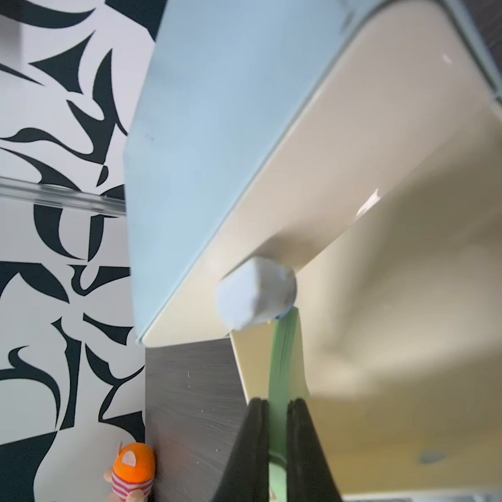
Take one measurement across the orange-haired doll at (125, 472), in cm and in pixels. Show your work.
True size ~ 9.9 cm
Edge pixels: (105, 472), (154, 472)
Size in the image = 154 - 105 = 49 px
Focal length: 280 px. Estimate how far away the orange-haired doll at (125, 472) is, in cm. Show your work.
Depth = focal length * true size / size in the image = 280 * 9.9 / 49 = 56.6 cm
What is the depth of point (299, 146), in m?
0.069
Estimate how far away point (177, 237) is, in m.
0.111
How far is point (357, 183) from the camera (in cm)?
8.9
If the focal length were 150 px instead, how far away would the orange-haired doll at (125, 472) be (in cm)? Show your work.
Depth = focal length * true size / size in the image = 150 * 9.9 / 49 = 30.3 cm
